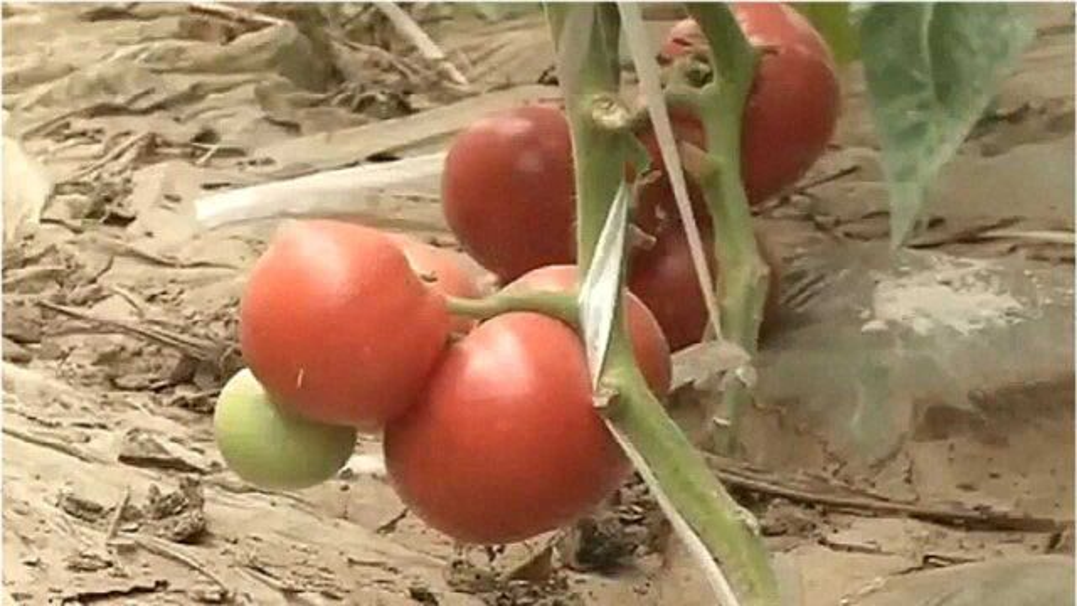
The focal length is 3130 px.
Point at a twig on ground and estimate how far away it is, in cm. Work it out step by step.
Pixel: (879, 505)
Endpoints: (717, 475), (1071, 522)
Span in pixels = √((1071 - 717)² + (522 - 475)²) = 357 px
Actual span ≈ 13.0 cm
Distance = focal length · actual span / span in pixels = 3130 · 13.0 / 357 = 114.0 cm
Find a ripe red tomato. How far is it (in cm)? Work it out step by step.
Pixel: (505, 436)
Endpoints: (431, 526), (581, 344)
Span in pixels = √((581 - 431)² + (526 - 344)²) = 236 px
Actual span ≈ 7.4 cm
Distance = focal length · actual span / span in pixels = 3130 · 7.4 / 236 = 98.1 cm
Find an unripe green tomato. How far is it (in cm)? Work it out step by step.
Pixel: (275, 440)
Endpoints: (216, 409), (339, 470)
Span in pixels = √((339 - 216)² + (470 - 409)²) = 137 px
Actual span ≈ 4.4 cm
Distance = focal length · actual span / span in pixels = 3130 · 4.4 / 137 = 100.5 cm
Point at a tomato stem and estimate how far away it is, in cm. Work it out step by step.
Pixel: (515, 303)
Endpoints: (446, 305), (576, 307)
Span in pixels = √((576 - 446)² + (307 - 305)²) = 130 px
Actual span ≈ 4.1 cm
Distance = focal length · actual span / span in pixels = 3130 · 4.1 / 130 = 98.7 cm
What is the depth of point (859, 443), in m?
1.176
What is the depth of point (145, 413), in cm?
120.9
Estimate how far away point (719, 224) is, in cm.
111.3
